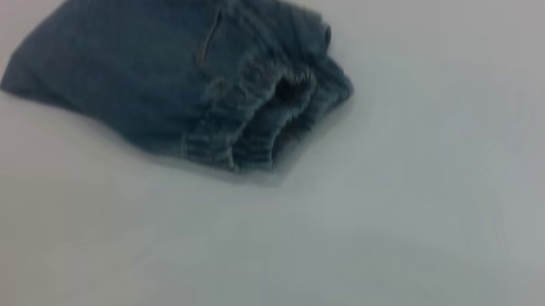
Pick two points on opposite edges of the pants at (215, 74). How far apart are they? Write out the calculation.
Physical size: about 28.8 cm
Opposite edges: (32, 31), (338, 104)
Size in pixels = sqrt((338 - 32)^2 + (104 - 31)^2) = 315 px
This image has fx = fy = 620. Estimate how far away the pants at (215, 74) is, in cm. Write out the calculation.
Distance = focal length * physical size / size in pixels = 620 * 28.8 / 315 = 56.7 cm
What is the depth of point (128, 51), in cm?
55.1
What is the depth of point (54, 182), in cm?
51.2
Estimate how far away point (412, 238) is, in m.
0.48
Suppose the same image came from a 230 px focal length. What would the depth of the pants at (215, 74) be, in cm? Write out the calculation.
Distance = focal length * physical size / size in pixels = 230 * 28.8 / 315 = 21.0 cm
